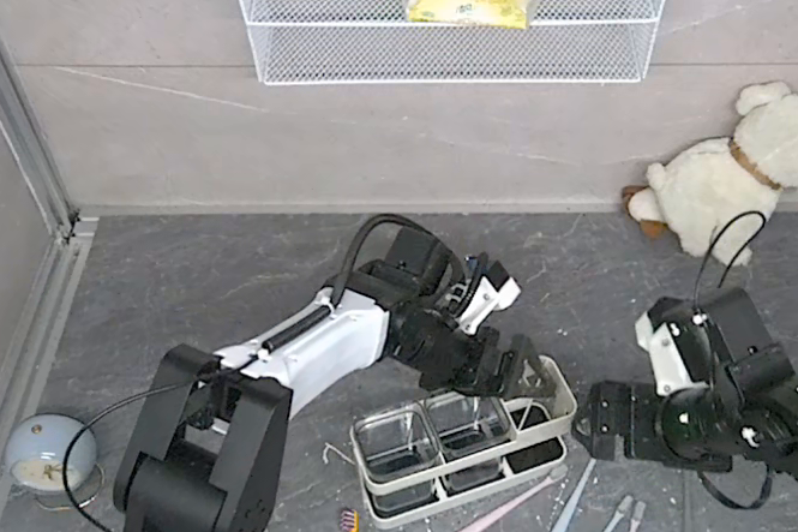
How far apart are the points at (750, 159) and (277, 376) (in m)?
0.736
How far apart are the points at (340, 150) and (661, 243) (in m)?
0.456
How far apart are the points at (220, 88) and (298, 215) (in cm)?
21.1
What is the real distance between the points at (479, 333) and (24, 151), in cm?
67.6
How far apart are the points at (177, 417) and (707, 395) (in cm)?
40.3
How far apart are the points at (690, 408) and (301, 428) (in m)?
0.484
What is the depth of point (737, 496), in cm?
95.8
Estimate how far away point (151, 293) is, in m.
1.142
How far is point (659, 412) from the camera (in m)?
0.736
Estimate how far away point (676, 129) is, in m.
1.159
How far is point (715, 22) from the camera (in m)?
1.046
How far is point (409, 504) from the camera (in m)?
0.932
